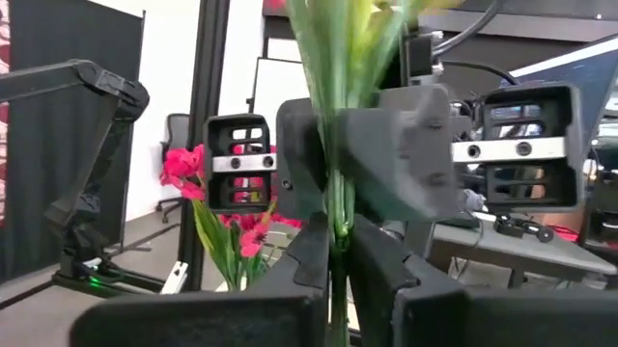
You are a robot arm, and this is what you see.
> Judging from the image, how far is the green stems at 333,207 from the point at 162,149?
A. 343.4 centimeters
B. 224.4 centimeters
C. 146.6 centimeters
A.
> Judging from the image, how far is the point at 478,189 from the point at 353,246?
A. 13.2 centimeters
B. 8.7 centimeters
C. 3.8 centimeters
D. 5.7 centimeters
B.
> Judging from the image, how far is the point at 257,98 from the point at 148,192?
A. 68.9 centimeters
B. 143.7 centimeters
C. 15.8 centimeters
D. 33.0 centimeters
B.
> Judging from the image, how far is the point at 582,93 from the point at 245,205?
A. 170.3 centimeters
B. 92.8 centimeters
B.
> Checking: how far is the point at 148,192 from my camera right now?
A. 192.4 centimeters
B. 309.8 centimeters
B.
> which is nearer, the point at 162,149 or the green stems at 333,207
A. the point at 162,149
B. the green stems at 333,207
B.
